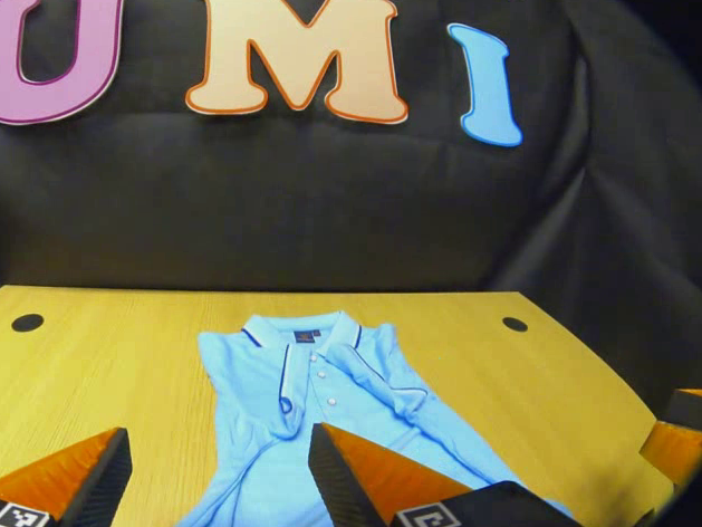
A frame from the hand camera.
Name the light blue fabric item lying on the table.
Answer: It is a light blue polo shirt with a collar and buttons.
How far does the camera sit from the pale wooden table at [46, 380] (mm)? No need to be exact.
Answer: roughly 279 mm
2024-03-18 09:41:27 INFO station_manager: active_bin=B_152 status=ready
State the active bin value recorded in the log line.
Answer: The active bin is B_152.
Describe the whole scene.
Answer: A light blue polo shirt lies on a yellow wooden table, with its sleeves folded in over the front. Behind the table hangs a black backdrop with large purple, peach and blue letters. Orange and black gripper parts with printed square markers show along the bottom of the view.
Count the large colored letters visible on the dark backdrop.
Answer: There are three large letters visible on the backdrop.
